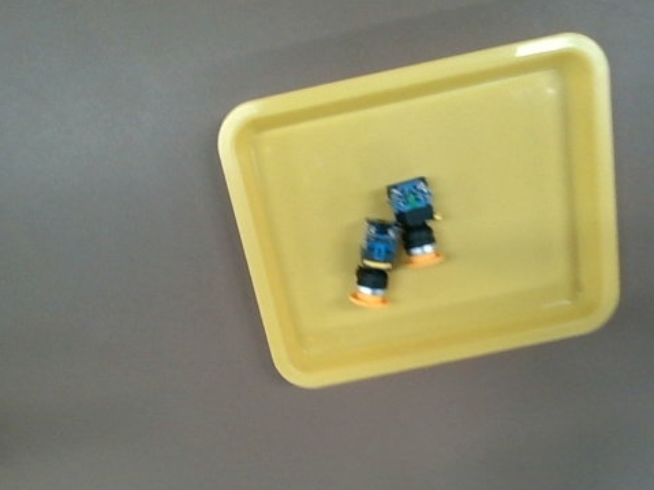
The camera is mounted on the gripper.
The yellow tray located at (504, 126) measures 333mm across.
